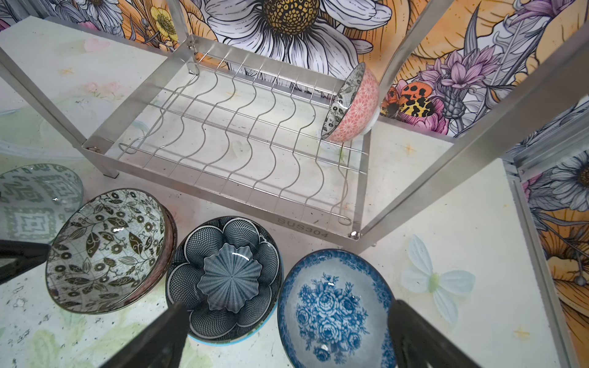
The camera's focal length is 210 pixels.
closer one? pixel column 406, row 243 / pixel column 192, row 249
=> Looks like pixel column 192, row 249.
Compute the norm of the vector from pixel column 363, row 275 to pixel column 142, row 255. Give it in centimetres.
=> I get 26.3 cm.
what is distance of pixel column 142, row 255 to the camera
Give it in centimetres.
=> That's 25.1 cm.
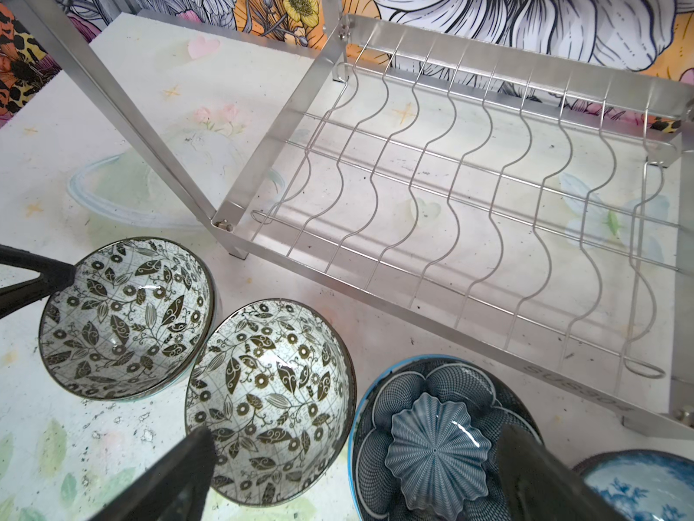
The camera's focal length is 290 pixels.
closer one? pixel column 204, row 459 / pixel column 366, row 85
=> Looks like pixel column 204, row 459.
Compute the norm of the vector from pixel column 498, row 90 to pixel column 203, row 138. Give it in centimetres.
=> I get 36.7 cm.
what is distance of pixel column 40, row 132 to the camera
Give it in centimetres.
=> That's 42.3 cm.
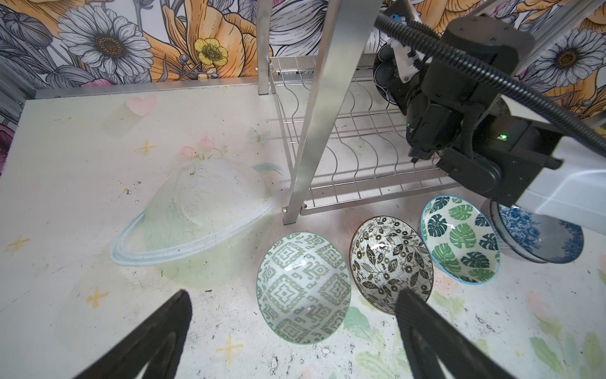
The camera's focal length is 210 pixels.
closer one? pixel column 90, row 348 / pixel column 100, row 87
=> Looks like pixel column 90, row 348.
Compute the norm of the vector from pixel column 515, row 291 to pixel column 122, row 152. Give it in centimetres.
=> I get 69.0 cm.
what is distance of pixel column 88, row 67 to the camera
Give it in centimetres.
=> That's 39.9 cm.
